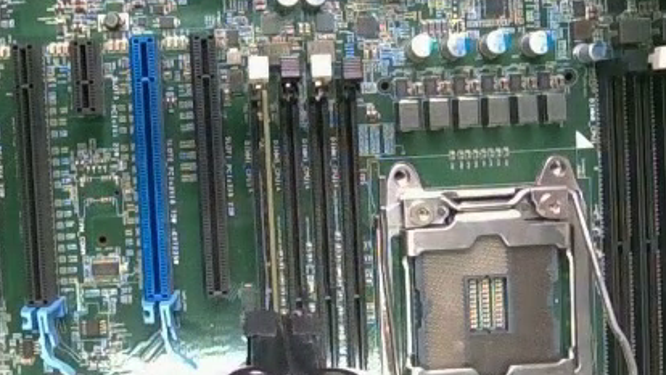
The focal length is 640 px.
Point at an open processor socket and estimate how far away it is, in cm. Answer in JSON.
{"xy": [485, 296], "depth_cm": 22.6}
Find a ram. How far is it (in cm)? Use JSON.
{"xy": [264, 208], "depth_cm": 22.6}
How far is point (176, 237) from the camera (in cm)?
22.6
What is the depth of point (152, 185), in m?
0.22
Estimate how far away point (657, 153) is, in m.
0.23
